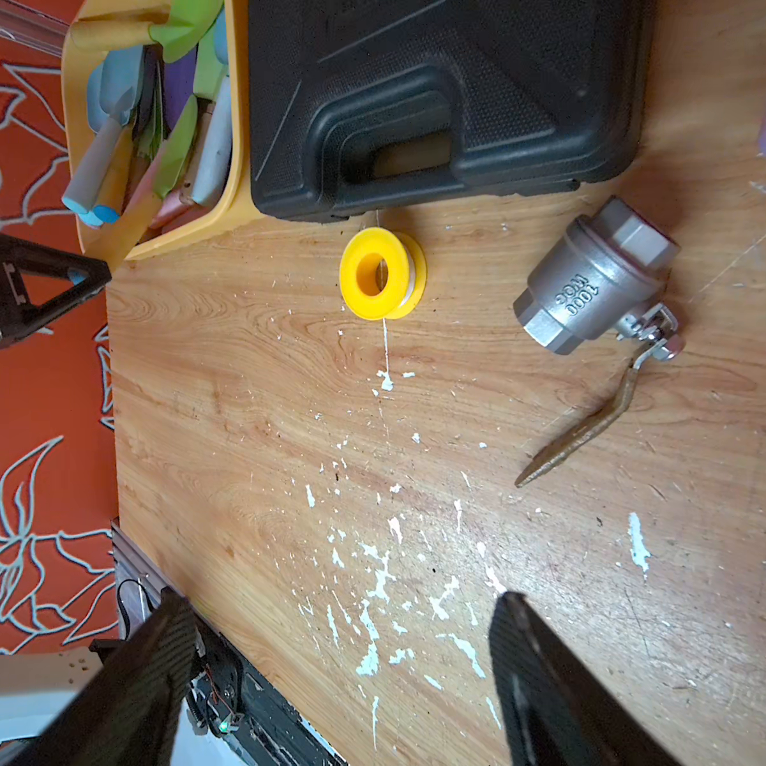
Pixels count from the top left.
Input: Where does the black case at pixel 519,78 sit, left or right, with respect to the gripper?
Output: right
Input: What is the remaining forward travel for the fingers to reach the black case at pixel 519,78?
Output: 15.1 centimeters
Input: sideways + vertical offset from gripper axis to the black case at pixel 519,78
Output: 7.2 centimeters right and 11.1 centimeters up
